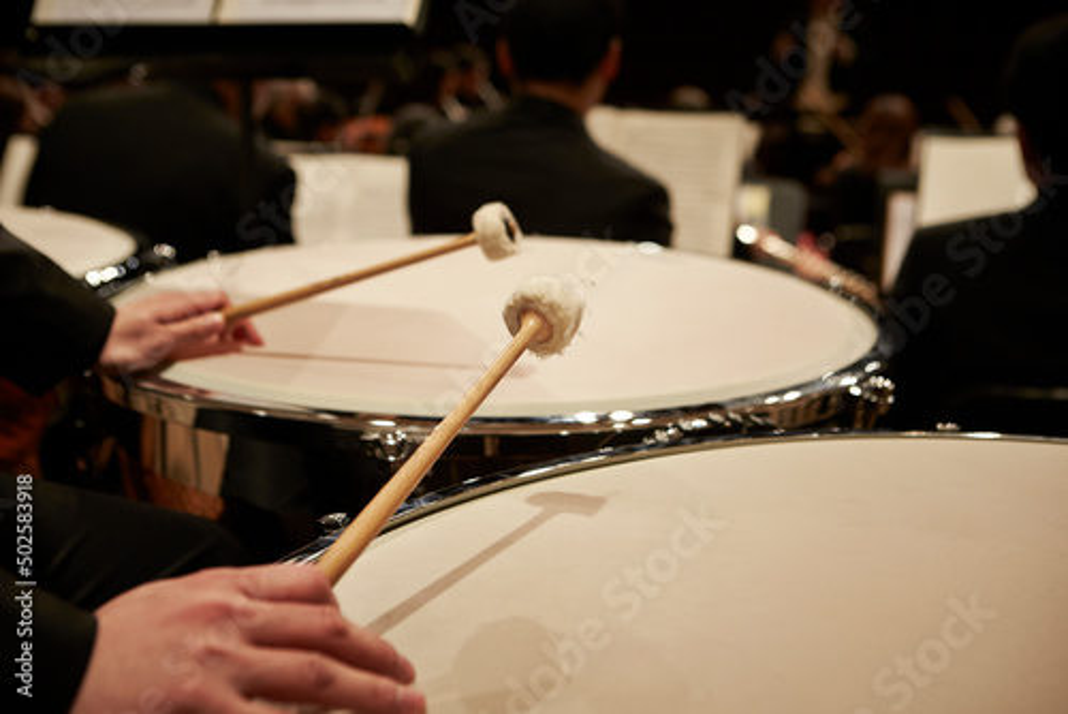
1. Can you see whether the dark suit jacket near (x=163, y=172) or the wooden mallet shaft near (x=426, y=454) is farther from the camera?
The dark suit jacket is further.
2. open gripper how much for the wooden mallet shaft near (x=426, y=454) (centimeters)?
Around 1.3 cm across.
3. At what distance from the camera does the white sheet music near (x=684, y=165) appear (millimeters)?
Close to 2507 mm.
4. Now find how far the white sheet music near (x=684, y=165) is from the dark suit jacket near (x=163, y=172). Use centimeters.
approx 89.9 cm
